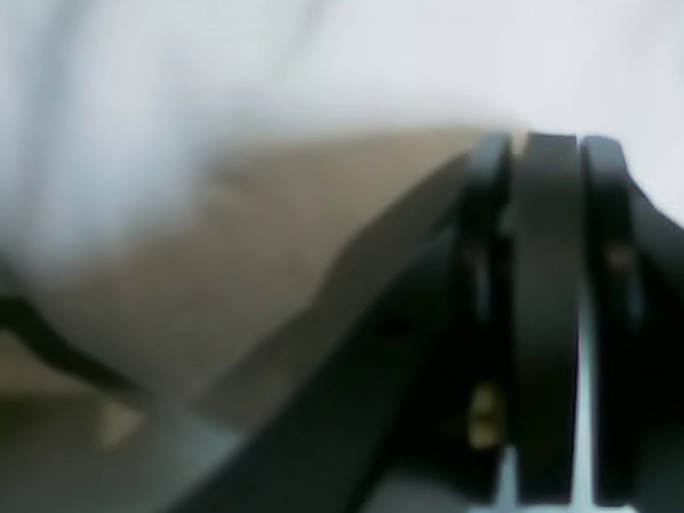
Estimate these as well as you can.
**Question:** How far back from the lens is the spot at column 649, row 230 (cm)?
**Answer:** 9 cm

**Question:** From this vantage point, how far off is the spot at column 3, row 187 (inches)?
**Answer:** 5 in

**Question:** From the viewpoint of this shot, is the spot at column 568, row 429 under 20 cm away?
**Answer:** yes

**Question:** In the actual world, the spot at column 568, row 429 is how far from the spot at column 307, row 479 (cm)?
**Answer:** 3 cm

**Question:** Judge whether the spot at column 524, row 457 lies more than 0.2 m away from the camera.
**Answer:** no

